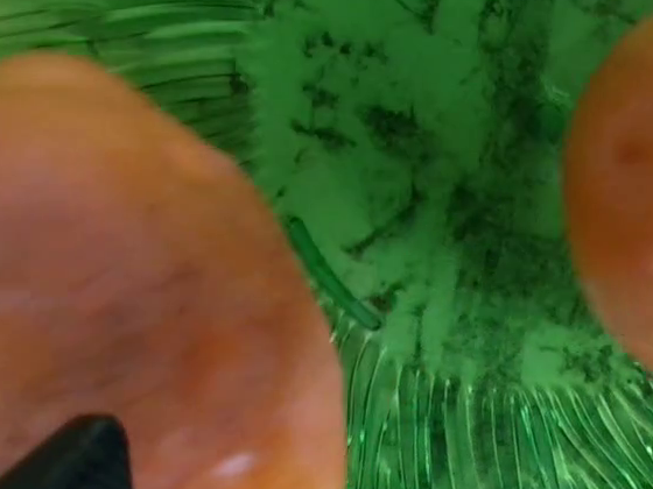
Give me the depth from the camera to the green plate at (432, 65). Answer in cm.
About 19.6 cm from the camera.
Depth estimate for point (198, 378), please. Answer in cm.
Estimated at 14.2 cm.
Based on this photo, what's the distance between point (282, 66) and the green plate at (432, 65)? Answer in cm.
approx 2.8 cm
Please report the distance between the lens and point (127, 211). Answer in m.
Somewhere near 0.141 m.
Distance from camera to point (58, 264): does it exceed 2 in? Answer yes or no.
yes
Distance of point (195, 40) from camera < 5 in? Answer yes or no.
no
